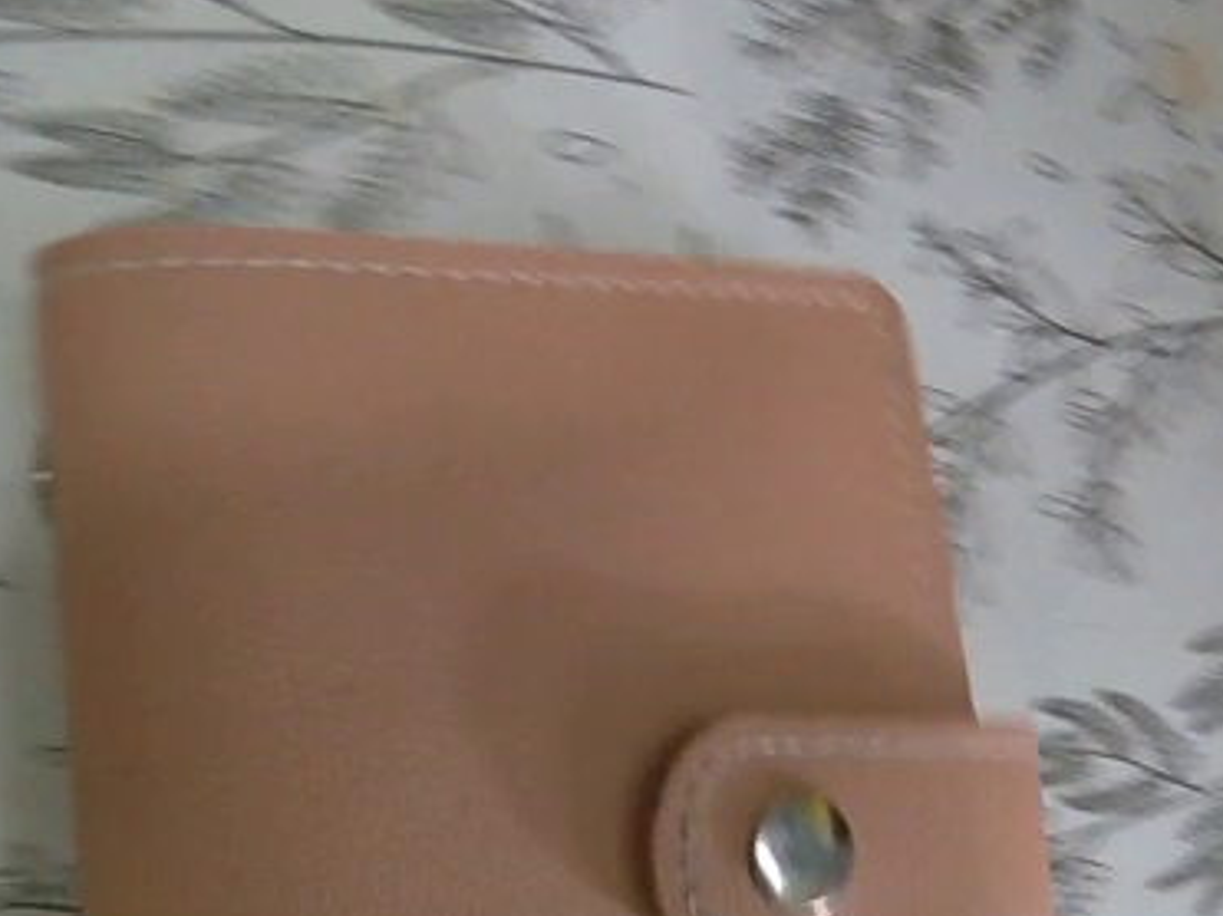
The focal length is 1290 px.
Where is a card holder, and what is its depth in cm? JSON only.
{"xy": [496, 851], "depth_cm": 9.7}
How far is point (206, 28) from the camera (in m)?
0.110
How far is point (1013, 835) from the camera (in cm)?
11.4
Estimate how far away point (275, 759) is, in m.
0.092
